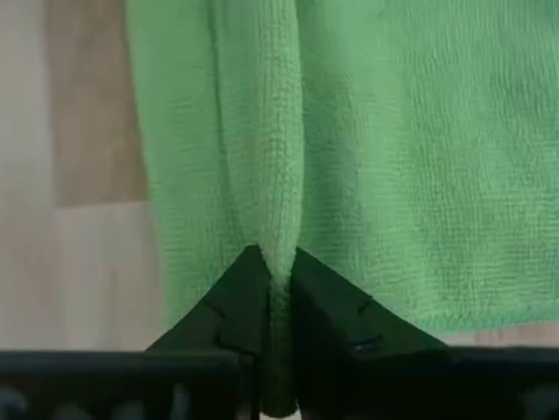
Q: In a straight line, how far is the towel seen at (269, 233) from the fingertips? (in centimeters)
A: 1.8 centimeters
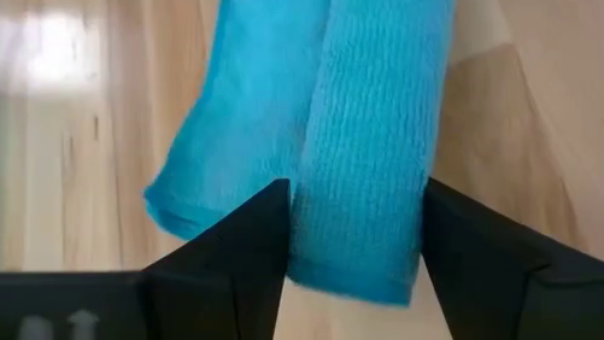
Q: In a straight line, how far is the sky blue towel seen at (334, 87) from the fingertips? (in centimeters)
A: 3.0 centimeters
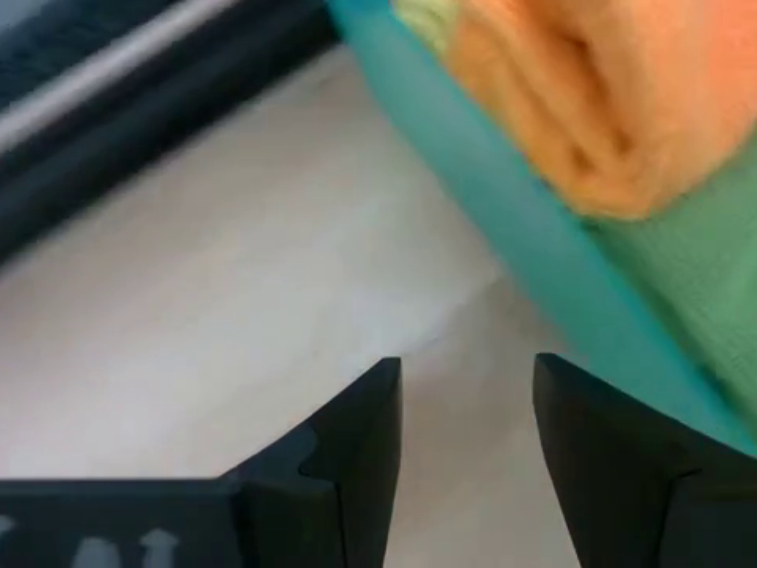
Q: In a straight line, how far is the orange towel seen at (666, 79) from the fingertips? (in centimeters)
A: 6.9 centimeters
